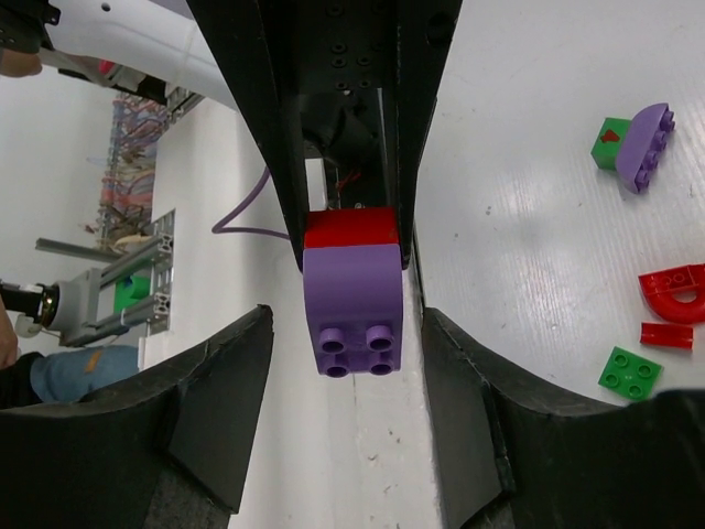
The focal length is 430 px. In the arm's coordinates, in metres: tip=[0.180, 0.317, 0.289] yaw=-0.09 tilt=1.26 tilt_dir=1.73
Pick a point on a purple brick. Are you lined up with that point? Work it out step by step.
Purple brick: pixel (353, 314)
Spot straight below the gripper: (346, 315)
Offset right in the picture ≈ 0.008 m
Offset up in the picture ≈ 0.000 m
Picture right, in the arm's axes = (cos(yaw), sin(yaw)) = (cos(-0.09), sin(-0.09)) = (0.996, -0.090)
Picture up, in the arm's axes = (-sin(yaw), cos(yaw)) = (0.090, 0.996)
Move = offset right × picture right + offset up × picture up = 0.008 × (0.996, -0.090) + 0.000 × (0.090, 0.996) = (0.008, -0.001) m
New position = tip + move = (0.180, 0.317) + (0.008, -0.001) = (0.188, 0.316) m
Length of the move = √(0.008² + (-0.001)²) = 0.008 m
Lined up (within 0.02 m)? 0.008 < 0.02, so yes
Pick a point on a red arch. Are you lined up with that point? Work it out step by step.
Red arch: pixel (674, 289)
Spot straight below the gripper: (346, 315)
Offset right in the picture ≈ 0.085 m
Offset up in the picture ≈ 0.047 m
Picture right, in the arm's axes = (cos(yaw), sin(yaw)) = (cos(-0.09), sin(-0.09)) = (0.996, -0.090)
Picture up, in the arm's axes = (-sin(yaw), cos(yaw)) = (0.090, 0.996)
Move = offset right × picture right + offset up × picture up = 0.085 × (0.996, -0.090) + 0.047 × (0.090, 0.996) = (0.089, 0.039) m
New position = tip + move = (0.180, 0.317) + (0.089, 0.039) = (0.269, 0.356) m
Length of the move = √(0.089² + 0.039²) = 0.097 m
Lined up (within 0.02 m)? 0.097 ≥ 0.02, so no
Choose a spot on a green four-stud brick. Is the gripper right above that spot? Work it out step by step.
Green four-stud brick: pixel (630, 374)
Spot straight below the gripper: (346, 315)
Offset right in the picture ≈ 0.048 m
Offset up in the picture ≈ -0.011 m
Picture right, in the arm's axes = (cos(yaw), sin(yaw)) = (cos(-0.09), sin(-0.09)) = (0.996, -0.090)
Picture up, in the arm's axes = (-sin(yaw), cos(yaw)) = (0.090, 0.996)
Move = offset right × picture right + offset up × picture up = 0.048 × (0.996, -0.090) + (-0.011) × (0.090, 0.996) = (0.047, -0.015) m
New position = tip + move = (0.180, 0.317) + (0.047, -0.015) = (0.227, 0.302) m
Length of the move = √(0.047² + (-0.015)²) = 0.049 m
Lined up (within 0.02 m)? 0.049 ≥ 0.02, so no
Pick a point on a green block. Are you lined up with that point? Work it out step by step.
Green block: pixel (606, 144)
Spot straight below the gripper: (346, 315)
Offset right in the picture ≈ 0.061 m
Offset up in the picture ≈ 0.165 m
Picture right, in the arm's axes = (cos(yaw), sin(yaw)) = (cos(-0.09), sin(-0.09)) = (0.996, -0.090)
Picture up, in the arm's axes = (-sin(yaw), cos(yaw)) = (0.090, 0.996)
Move = offset right × picture right + offset up × picture up = 0.061 × (0.996, -0.090) + 0.165 × (0.090, 0.996) = (0.076, 0.159) m
New position = tip + move = (0.180, 0.317) + (0.076, 0.159) = (0.256, 0.476) m
Length of the move = √(0.076² + 0.159²) = 0.176 m
Lined up (within 0.02 m)? 0.176 ≥ 0.02, so no
